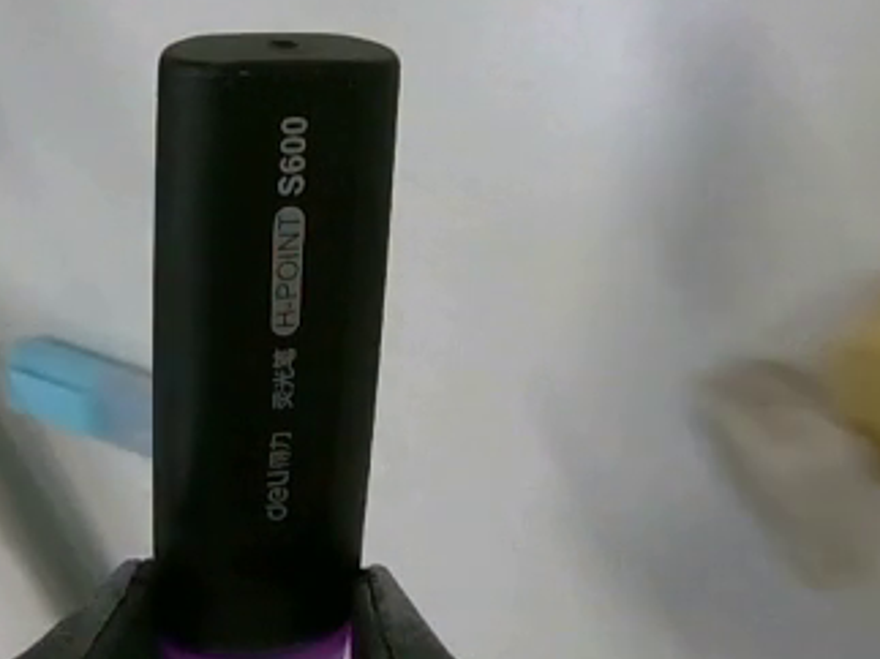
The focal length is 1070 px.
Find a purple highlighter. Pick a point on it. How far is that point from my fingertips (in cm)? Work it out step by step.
Where the fingertips would meet: at (254, 587), depth ~ 14.9 cm
Purple highlighter: at (276, 123), depth ~ 10.4 cm
Forward = object depth - fingertip depth = 10.4 - 14.9 = -4.5 cm
Right of the fingertips ~ 0.4 cm
Down from the fingertips ~ -5.1 cm
Straight-line distance = sqrt(forward**2 + right**2 + down**2) = sqrt((-4.5)**2 + 0.4**2 + (-5.1)**2) = 6.8 cm
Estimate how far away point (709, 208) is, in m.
0.177
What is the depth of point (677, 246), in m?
0.184
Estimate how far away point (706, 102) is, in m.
0.170
